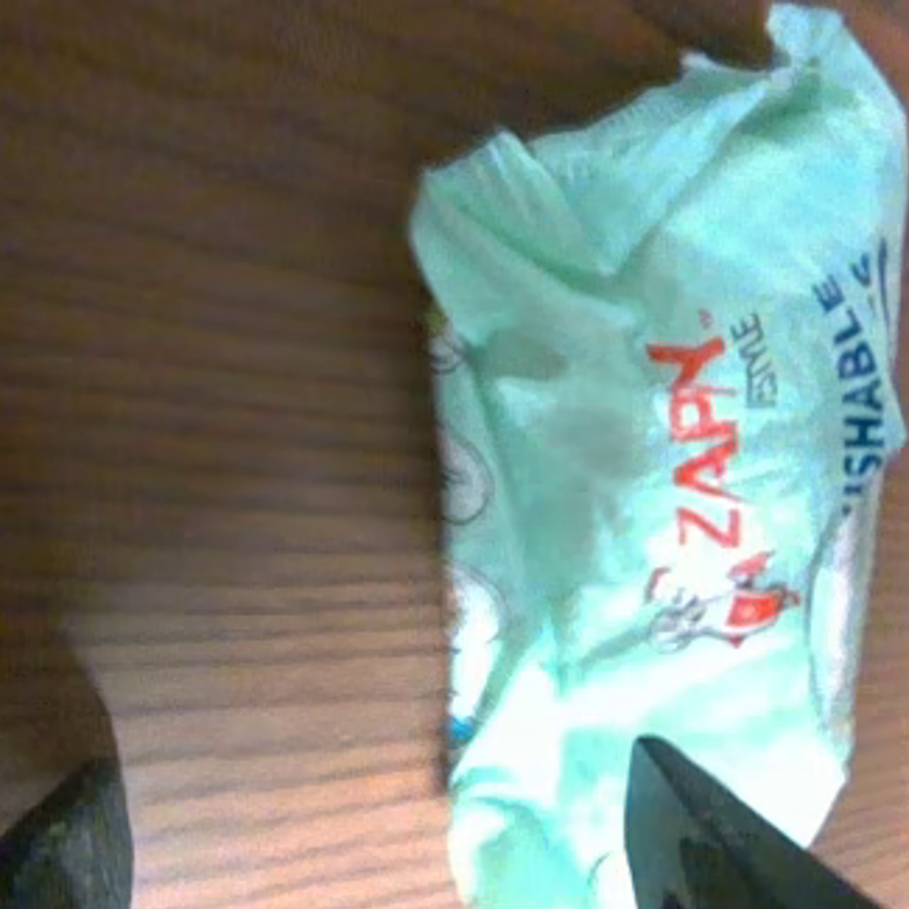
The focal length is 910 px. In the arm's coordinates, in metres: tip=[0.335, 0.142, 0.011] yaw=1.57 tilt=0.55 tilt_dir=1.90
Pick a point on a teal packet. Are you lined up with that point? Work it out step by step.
Teal packet: at (658, 255)
Going straight down, the gripper lands at: (279, 752)
Error right in the picture: about 0.043 m
Error up in the picture: about 0.059 m
Picture right, in the arm's axes = (cos(yaw), sin(yaw)) = (cos(1.57), sin(1.57)) = (0.001, 1.000)
Picture up, in the arm's axes = (-sin(yaw), cos(yaw)) = (-1.000, 0.001)
Move = error right * picture right + error up * picture up = 0.043 * (0.001, 1.000) + 0.059 * (-1.000, 0.001) = (-0.059, 0.043) m
Target = tip + move = (0.335, 0.142) + (-0.059, 0.043) = (0.276, 0.185) m
Distance to move = sqrt((-0.059)^2 + 0.043^2) = 0.073 m
Lined up (within 0.02 m)? 0.073 >= 0.02, so no
